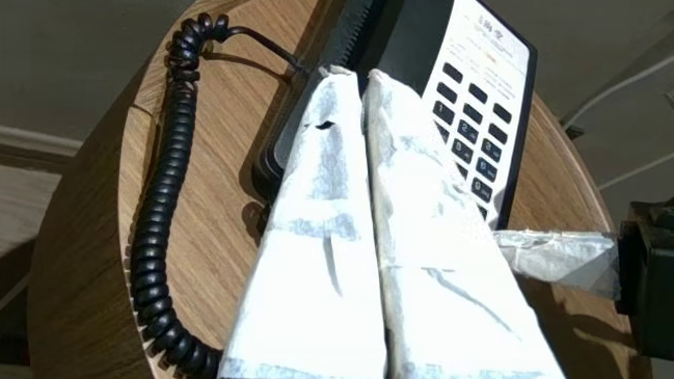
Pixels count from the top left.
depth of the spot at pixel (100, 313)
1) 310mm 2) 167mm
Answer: 1
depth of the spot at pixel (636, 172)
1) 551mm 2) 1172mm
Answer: 2
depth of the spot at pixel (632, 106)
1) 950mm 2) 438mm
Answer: 1
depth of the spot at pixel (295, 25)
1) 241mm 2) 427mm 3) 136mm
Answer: 2
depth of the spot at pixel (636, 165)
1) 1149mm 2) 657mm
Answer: 1
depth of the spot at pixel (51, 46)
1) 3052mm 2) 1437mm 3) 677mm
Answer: 3
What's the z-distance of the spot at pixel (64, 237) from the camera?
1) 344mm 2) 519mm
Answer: 1
